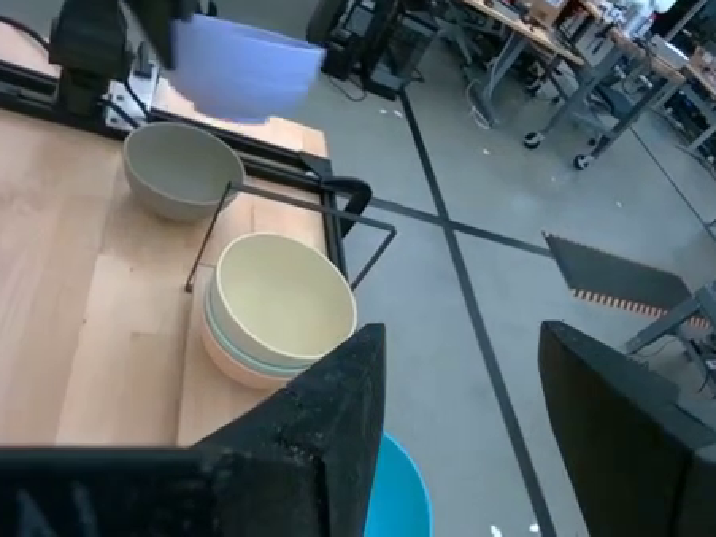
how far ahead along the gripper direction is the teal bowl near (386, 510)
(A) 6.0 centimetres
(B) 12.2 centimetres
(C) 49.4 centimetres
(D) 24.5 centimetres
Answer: D
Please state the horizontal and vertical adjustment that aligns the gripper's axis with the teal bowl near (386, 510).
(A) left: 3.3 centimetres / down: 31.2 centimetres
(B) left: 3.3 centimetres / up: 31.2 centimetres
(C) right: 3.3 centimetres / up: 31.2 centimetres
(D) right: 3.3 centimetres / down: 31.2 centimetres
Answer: A
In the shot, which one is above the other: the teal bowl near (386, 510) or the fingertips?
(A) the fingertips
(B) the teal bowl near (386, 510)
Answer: A
